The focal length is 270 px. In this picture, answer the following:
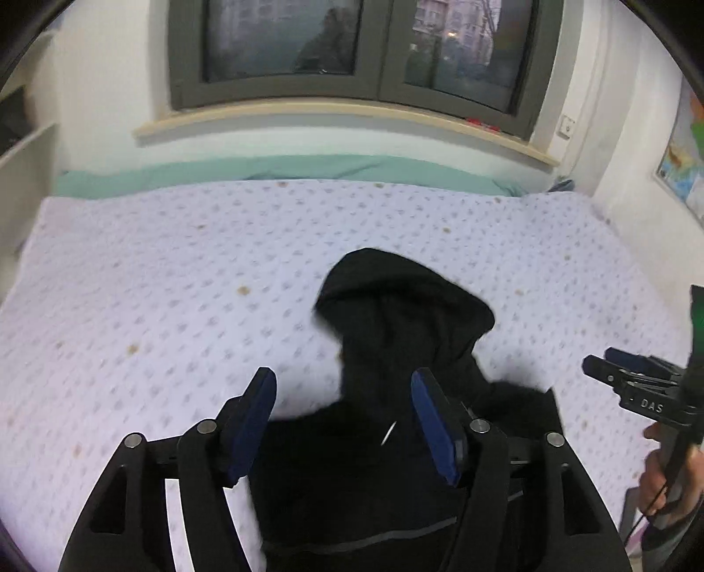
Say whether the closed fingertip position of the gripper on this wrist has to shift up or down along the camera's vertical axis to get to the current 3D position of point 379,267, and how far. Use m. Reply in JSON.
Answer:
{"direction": "up", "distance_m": 0.076}

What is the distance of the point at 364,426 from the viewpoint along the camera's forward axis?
0.30 meters

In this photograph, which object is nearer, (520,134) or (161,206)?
(161,206)

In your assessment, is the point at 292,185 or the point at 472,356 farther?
the point at 292,185

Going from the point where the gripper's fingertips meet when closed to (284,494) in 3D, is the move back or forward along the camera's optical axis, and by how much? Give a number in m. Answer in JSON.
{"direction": "forward", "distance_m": 0.107}

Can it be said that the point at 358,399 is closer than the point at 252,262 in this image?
Yes

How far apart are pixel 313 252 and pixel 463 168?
1.921 feet

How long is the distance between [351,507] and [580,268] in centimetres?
73.8

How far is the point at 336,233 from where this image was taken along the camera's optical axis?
52.3 centimetres

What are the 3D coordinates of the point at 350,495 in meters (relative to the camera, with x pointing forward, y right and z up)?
(0.247, 0.002, -0.221)

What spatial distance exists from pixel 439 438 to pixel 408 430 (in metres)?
0.25

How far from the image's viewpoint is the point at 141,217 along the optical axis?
48.3 cm

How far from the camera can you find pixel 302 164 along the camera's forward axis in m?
0.62

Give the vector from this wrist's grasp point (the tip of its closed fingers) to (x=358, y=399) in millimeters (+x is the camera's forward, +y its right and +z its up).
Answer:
(185, 12, -87)

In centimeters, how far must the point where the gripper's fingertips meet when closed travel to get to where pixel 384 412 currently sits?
21.0

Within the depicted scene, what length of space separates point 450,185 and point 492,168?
0.23m

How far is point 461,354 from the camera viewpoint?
0.36m

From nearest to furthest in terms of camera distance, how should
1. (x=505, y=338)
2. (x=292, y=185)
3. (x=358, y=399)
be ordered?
(x=358, y=399) → (x=505, y=338) → (x=292, y=185)

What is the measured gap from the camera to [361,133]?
2.137 ft

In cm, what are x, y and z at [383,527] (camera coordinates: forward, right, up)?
(22.4, 3.9, -25.8)

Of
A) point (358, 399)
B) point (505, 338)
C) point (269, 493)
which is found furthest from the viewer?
point (505, 338)

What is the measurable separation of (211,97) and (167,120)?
0.14 meters

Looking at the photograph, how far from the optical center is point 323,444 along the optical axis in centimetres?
28.1

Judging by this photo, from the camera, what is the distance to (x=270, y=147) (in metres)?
0.65

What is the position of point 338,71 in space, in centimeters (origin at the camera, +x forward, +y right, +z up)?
(57.2, -3.0, 64.6)

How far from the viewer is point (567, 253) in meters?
0.55

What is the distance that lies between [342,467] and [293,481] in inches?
2.32
